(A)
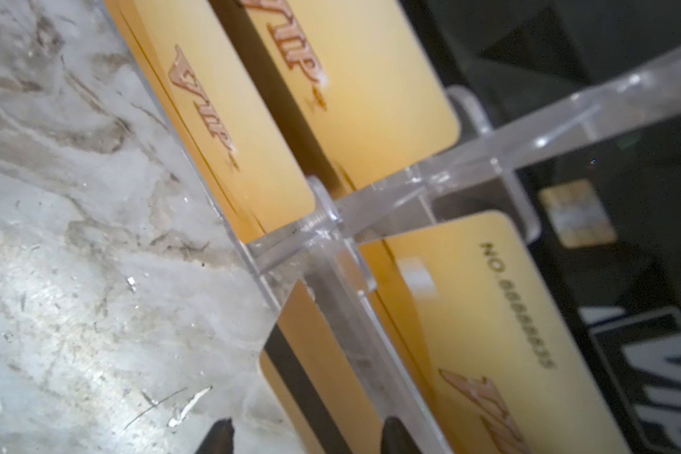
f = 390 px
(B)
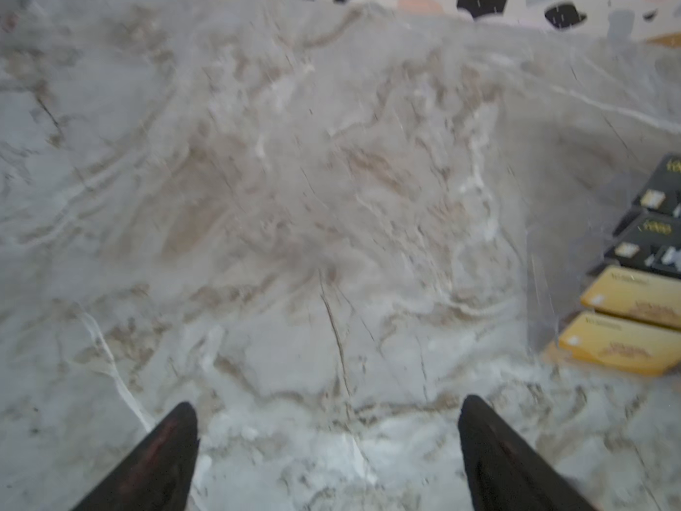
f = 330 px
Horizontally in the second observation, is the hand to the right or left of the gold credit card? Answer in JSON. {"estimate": "left"}
